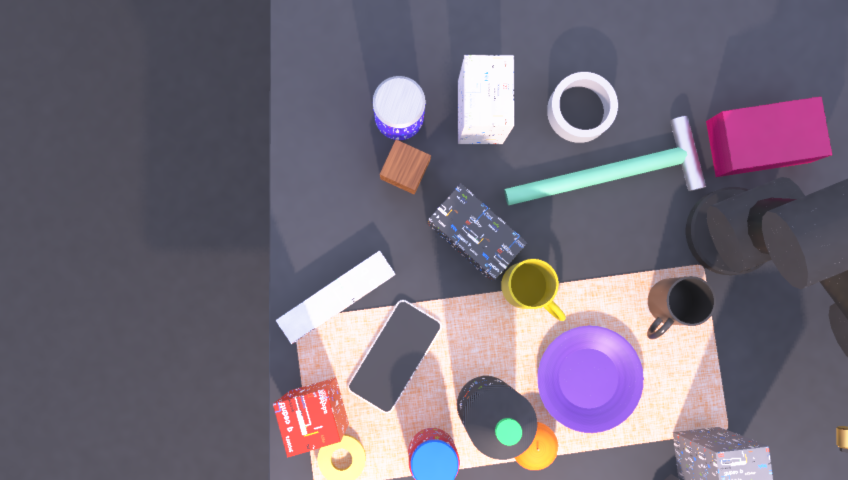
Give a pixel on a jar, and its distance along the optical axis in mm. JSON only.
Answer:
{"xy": [433, 455], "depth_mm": 1324}

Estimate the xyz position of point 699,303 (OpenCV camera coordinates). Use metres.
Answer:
(0.403, 0.093, 1.429)

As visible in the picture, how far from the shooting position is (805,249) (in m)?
1.109

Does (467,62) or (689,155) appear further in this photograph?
(689,155)

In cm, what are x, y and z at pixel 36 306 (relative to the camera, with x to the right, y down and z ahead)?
(-87.1, 14.9, 219.7)

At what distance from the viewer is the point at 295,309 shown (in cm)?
142.1

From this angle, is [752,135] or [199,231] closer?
[752,135]

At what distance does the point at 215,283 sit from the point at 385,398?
88.3 centimetres

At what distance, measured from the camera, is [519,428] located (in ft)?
3.748

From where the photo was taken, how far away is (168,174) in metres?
2.223

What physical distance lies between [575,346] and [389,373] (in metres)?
0.279

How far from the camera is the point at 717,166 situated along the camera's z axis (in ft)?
4.821

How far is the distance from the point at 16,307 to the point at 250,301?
1.718ft

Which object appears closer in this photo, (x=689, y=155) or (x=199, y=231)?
(x=689, y=155)

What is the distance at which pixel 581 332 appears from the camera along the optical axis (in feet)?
4.742

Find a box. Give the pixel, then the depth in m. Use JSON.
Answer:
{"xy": [485, 99], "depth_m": 1.329}

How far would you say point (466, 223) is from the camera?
1393 millimetres

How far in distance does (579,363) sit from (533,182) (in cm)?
27.8

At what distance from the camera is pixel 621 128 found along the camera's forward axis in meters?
1.487
